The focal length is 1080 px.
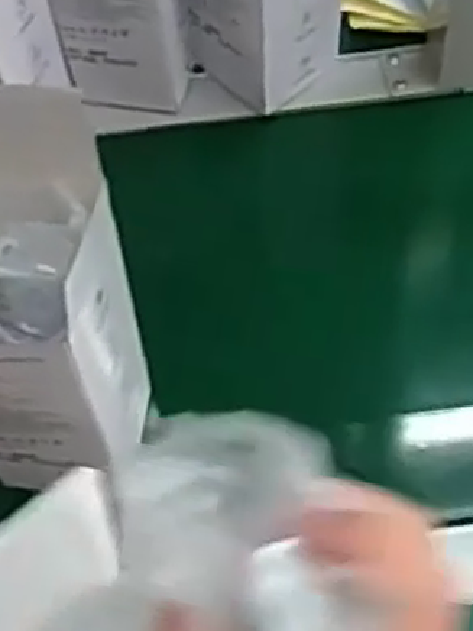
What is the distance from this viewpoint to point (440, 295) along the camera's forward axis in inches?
37.61

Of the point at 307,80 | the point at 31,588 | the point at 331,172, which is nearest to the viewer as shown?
the point at 31,588

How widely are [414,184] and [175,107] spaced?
213mm

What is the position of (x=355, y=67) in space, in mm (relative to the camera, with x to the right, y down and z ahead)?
(82, -172, 747)

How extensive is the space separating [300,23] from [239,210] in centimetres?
19.6

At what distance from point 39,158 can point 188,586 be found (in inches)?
9.60

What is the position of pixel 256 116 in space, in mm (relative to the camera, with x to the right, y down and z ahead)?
(14, -135, 730)

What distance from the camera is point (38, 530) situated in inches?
13.15

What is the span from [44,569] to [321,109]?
48.6cm

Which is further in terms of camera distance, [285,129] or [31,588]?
[285,129]

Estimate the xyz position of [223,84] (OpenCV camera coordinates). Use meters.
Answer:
(-0.009, -0.158, 0.735)

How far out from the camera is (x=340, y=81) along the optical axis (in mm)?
746

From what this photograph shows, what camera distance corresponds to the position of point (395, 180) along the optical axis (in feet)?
2.705

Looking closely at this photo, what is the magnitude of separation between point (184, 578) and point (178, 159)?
22.09 inches

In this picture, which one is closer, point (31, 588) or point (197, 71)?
point (31, 588)

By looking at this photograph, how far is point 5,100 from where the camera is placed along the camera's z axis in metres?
0.442

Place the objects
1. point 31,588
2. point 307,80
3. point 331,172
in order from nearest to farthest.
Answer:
point 31,588, point 307,80, point 331,172

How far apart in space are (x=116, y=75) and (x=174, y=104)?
0.043 metres

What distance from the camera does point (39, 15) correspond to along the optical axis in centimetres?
66.3

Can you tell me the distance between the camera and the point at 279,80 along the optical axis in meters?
0.707

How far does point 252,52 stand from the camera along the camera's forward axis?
0.682m

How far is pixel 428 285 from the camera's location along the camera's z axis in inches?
37.22
